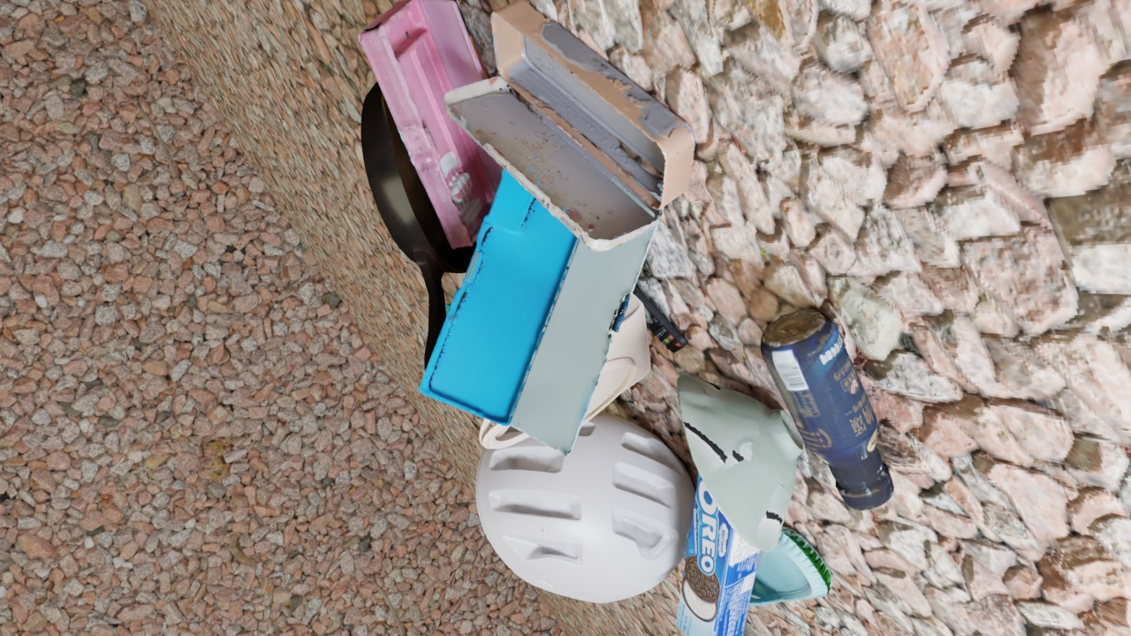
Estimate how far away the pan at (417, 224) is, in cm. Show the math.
Edges: (369, 89), (443, 323)
Actual size ≈ 25.4 cm
Size in pixels = sqrt((443 - 369)^2 + (323 - 89)^2) = 245 px
Focal length ≈ 810 px
Distance = focal length * actual size / size in pixels = 810 * 25.4 / 245 = 84.0 cm
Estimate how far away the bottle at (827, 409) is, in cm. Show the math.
Edges: (786, 313), (876, 507)
Actual size ≈ 16.0 cm
Size in pixels = sqrt((876 - 786)^2 + (507 - 313)^2) = 214 px
Distance = focal length * actual size / size in pixels = 810 * 16.0 / 214 = 60.6 cm
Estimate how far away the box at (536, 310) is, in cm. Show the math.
Edges: (511, 174), (424, 395)
Actual size ≈ 20.8 cm
Size in pixels = sqrt((511 - 424)^2 + (395 - 174)^2) = 238 px
Distance = focal length * actual size / size in pixels = 810 * 20.8 / 238 = 70.8 cm
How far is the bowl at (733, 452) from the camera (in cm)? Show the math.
Edges: (684, 373), (772, 549)
Actual size ≈ 17.3 cm
Size in pixels = sqrt((772 - 684)^2 + (549 - 373)^2) = 197 px
Distance = focal length * actual size / size in pixels = 810 * 17.3 / 197 = 71.1 cm
